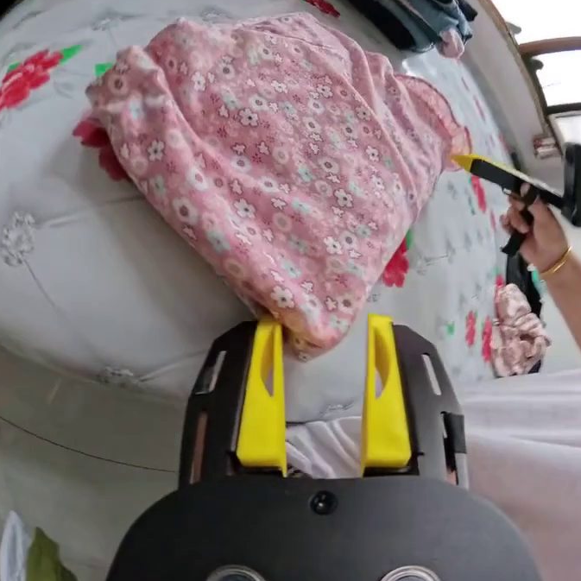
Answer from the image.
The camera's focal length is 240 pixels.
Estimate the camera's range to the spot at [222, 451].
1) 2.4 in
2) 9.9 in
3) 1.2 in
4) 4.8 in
1) 2.4 in
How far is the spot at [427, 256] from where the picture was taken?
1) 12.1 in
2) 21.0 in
1) 12.1 in
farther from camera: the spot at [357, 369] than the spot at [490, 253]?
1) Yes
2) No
2) No
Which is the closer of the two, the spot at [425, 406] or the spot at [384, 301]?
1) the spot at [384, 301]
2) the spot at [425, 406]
2) the spot at [425, 406]
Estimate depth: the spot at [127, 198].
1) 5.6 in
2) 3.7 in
1) 5.6 in
